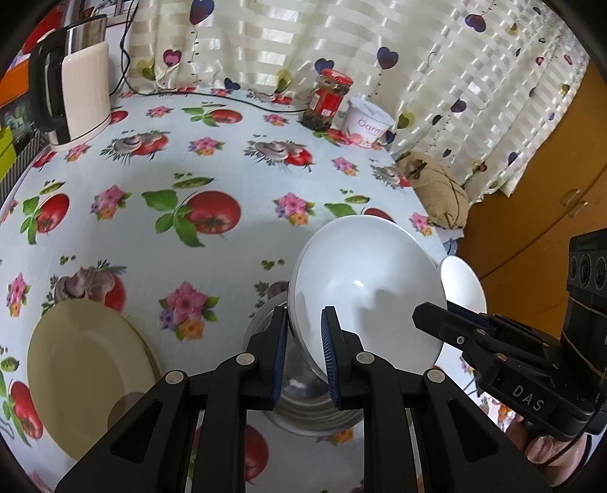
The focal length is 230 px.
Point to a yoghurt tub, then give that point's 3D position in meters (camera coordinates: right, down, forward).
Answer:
[368,121], at (0.138, -0.275, 0.413)

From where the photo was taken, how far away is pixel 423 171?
23.87 inches

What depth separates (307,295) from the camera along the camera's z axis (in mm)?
143

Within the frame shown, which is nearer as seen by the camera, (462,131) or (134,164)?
(134,164)

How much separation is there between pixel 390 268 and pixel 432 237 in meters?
0.27

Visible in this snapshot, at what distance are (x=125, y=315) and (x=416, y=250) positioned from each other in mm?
254

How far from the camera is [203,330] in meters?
0.19

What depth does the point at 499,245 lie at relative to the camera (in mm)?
720

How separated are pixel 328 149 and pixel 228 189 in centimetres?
23.4

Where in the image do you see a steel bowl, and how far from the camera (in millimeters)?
(304, 410), 165 millimeters

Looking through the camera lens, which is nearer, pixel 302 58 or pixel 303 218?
pixel 303 218

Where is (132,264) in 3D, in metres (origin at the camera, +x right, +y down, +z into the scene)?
(-0.171, 0.010, 0.191)

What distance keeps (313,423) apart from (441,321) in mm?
127

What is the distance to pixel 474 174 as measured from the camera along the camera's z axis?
703 mm

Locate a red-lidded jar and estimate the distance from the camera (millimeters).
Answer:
[328, 101], 381 millimeters

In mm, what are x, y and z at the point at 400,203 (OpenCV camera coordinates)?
(183, -95, 401)

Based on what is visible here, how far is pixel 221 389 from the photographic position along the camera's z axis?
61 millimetres

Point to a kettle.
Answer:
(76, 91)

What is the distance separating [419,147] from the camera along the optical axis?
0.68 metres

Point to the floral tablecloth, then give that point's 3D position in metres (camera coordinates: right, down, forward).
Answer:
[235,167], at (-0.094, -0.124, 0.307)

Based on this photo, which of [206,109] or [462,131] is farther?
[462,131]

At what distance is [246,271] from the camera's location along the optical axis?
233mm
